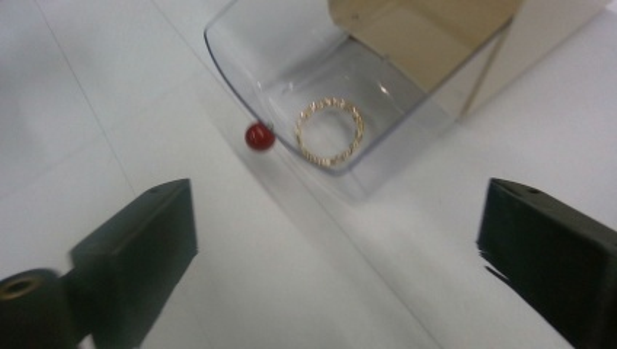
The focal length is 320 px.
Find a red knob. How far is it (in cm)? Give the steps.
Pixel: (259, 137)
Opposite edges: (245, 136), (274, 136)
Apparent span = 274 - 245 = 29 px
Physical span: about 1.6 cm
Depth = focal length * physical span / apparent span = 320 * 1.6 / 29 = 17.7 cm
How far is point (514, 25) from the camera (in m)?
0.122
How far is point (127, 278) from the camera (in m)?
0.064
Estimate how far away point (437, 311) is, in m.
0.156
